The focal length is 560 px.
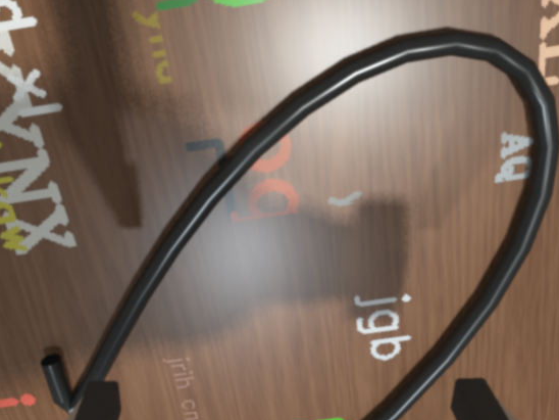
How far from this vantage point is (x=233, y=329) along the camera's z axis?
0.171 meters

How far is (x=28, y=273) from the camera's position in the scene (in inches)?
6.30

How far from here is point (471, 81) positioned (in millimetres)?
146

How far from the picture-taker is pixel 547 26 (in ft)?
0.465

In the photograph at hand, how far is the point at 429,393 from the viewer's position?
185mm

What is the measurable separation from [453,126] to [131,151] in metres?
0.085

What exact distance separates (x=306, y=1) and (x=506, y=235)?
8.6 cm

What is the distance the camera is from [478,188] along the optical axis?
0.517 feet

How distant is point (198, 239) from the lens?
0.522ft

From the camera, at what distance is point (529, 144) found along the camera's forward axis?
154mm

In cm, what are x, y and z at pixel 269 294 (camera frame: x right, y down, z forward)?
(-0.3, 2.5, 16.7)

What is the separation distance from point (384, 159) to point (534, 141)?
0.039m

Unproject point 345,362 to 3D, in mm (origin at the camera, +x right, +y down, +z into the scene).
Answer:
(21, 48, 179)

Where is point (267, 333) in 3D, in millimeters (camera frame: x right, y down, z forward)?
(-4, 38, 173)

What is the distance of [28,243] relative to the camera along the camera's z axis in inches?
6.16
